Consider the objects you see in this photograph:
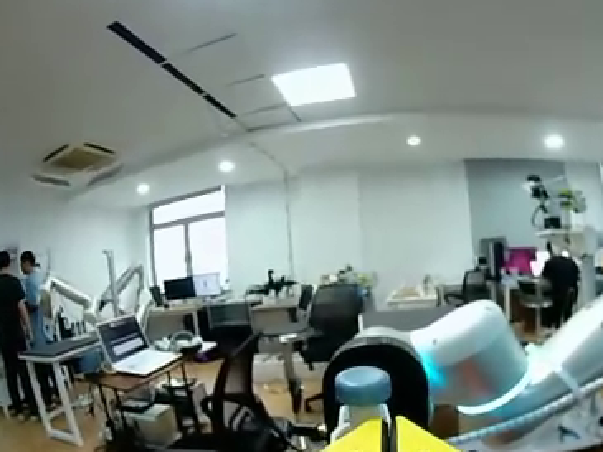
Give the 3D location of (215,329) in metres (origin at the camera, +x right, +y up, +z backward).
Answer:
(-1.342, -1.479, -5.038)

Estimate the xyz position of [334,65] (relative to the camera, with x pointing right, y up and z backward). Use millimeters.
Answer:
(181, 1227, -2461)

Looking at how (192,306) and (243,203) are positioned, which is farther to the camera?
(243,203)

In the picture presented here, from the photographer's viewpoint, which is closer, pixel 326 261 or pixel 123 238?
pixel 326 261

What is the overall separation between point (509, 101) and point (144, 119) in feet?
11.37

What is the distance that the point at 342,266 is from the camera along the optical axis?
486.3 centimetres

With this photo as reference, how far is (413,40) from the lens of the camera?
84.33 inches

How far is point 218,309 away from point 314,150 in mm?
2684

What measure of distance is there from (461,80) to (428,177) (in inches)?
89.24

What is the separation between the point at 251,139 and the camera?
3670mm

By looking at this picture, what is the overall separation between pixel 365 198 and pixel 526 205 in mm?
2397

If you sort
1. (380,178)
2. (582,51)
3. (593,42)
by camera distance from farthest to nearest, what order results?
(380,178) > (582,51) > (593,42)

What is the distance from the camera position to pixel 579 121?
285.5 cm

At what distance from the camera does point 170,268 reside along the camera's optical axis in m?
5.74

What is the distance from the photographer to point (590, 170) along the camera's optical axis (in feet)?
13.71

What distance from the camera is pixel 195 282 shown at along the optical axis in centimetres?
542.1

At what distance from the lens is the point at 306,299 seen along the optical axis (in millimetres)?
2319

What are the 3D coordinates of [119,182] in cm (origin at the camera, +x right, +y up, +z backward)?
(-249.2, 68.9, -430.7)

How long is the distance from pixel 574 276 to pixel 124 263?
6.67 metres

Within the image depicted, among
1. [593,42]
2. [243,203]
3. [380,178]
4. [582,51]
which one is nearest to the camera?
[593,42]

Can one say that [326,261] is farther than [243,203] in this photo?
No

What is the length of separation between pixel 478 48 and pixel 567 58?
747 millimetres

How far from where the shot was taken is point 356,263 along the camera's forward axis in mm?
4827
